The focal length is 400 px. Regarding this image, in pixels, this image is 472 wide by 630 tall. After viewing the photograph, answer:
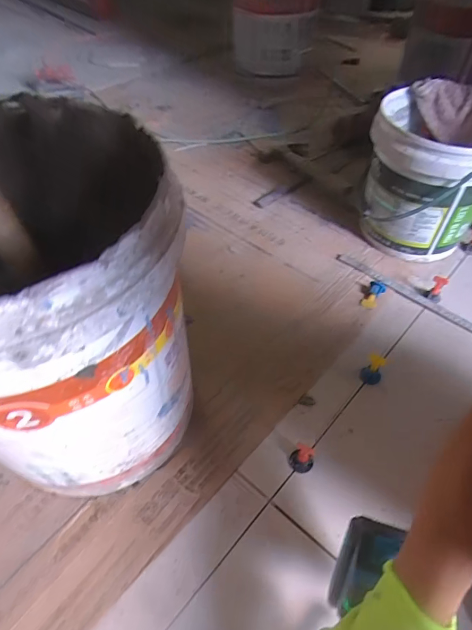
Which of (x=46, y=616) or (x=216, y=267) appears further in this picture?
(x=216, y=267)

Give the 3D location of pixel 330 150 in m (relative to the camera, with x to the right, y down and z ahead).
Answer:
(0.248, -0.426, 1.043)

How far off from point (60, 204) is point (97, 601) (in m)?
0.446

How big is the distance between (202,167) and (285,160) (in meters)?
0.209

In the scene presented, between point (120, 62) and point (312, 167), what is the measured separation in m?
0.780

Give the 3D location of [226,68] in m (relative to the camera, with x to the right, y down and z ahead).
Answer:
(-0.024, -0.715, 1.205)

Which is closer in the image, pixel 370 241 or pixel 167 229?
pixel 167 229

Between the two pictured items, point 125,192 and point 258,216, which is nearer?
point 125,192

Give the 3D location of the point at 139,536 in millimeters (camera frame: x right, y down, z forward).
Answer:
(-116, 268, 475)

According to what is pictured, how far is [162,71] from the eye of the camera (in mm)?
1182

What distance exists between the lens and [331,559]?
0.454 m

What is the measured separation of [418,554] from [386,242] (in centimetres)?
61.4

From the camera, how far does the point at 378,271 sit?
763mm

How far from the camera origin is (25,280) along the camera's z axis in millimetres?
381

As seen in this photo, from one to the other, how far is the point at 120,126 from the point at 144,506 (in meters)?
0.434

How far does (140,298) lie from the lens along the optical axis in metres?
0.305

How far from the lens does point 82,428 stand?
0.380 meters

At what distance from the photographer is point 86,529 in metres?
0.483

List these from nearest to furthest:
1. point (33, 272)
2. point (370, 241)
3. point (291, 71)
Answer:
1. point (33, 272)
2. point (370, 241)
3. point (291, 71)

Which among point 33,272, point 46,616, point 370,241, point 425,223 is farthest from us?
point 370,241

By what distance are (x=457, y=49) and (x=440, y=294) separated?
734mm

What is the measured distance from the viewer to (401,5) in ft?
4.923

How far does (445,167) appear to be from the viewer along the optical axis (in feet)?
1.973
